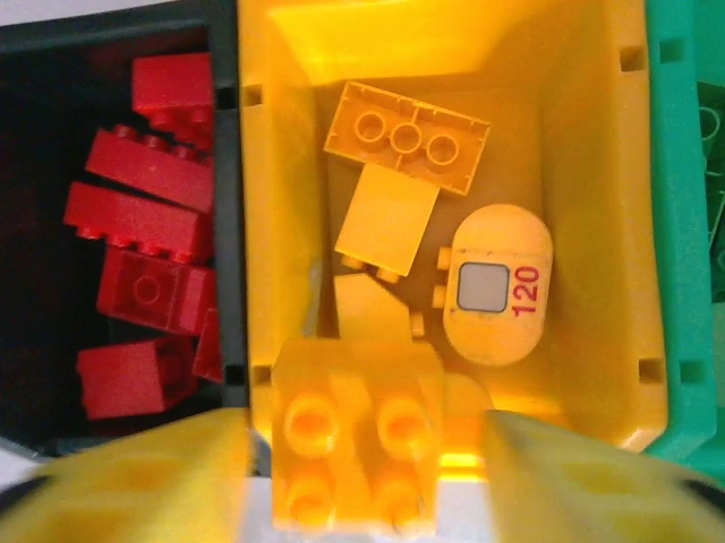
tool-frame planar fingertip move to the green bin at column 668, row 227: Right: 8.4 centimetres; up: 2.8 centimetres
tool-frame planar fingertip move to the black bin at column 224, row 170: Left: 4.5 centimetres; up: 3.7 centimetres
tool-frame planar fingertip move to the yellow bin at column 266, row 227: Left: 3.1 centimetres; up: 2.2 centimetres
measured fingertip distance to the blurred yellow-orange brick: 0.6 centimetres
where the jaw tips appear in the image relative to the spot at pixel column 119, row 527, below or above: Above
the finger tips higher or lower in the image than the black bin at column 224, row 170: Lower
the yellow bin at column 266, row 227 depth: 14.0 centimetres
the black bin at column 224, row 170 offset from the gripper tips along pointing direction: 7.3 centimetres
